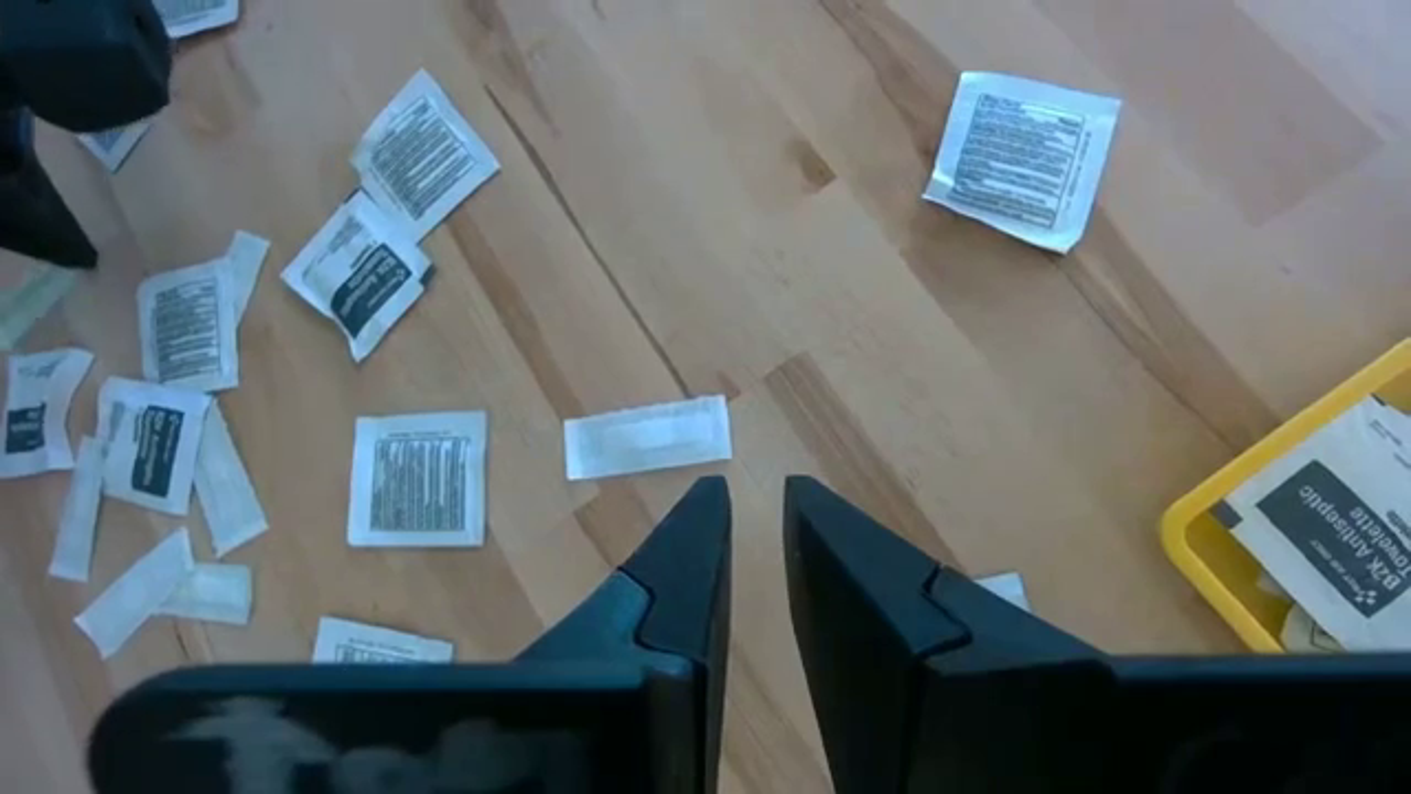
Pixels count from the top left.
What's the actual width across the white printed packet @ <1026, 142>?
About 0.052 metres.
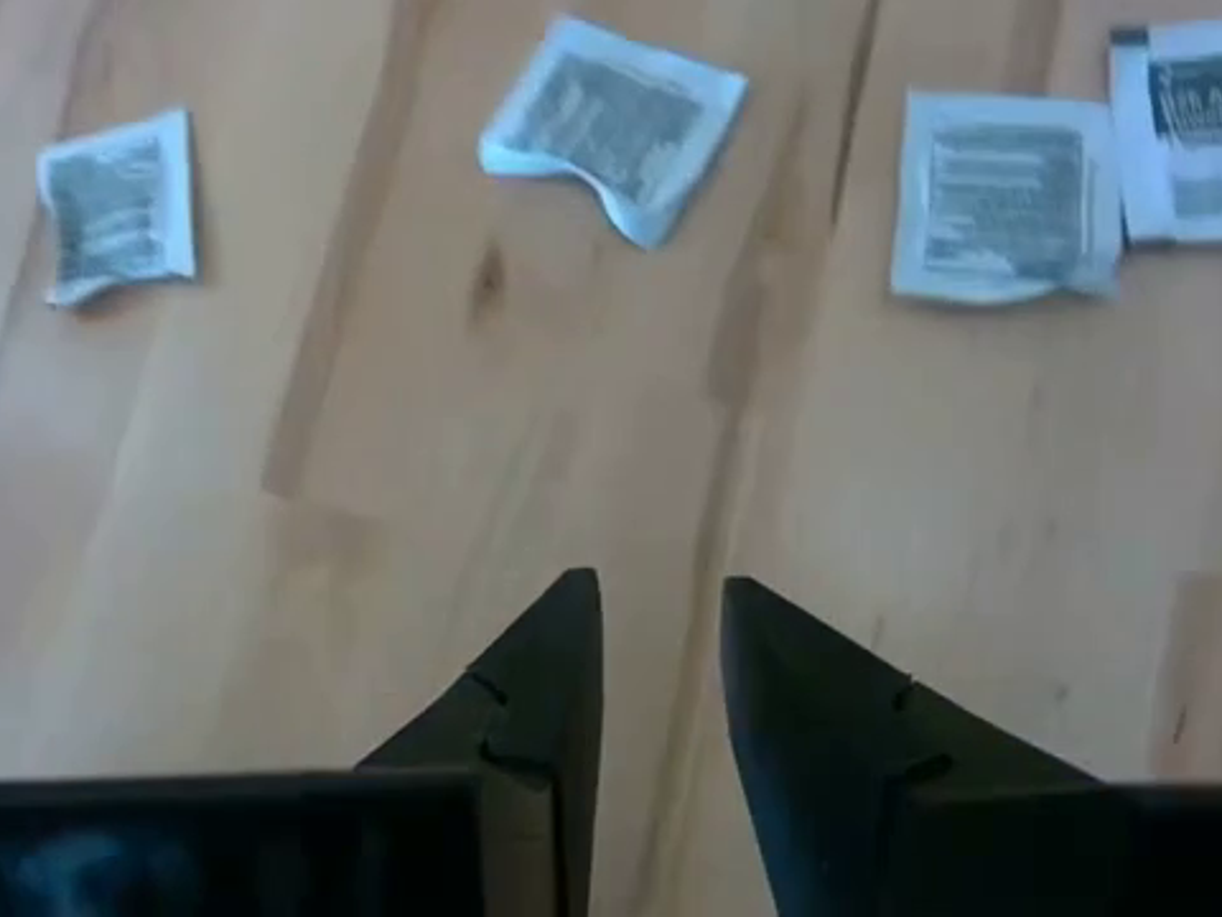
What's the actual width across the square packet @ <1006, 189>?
About 0.050 metres.
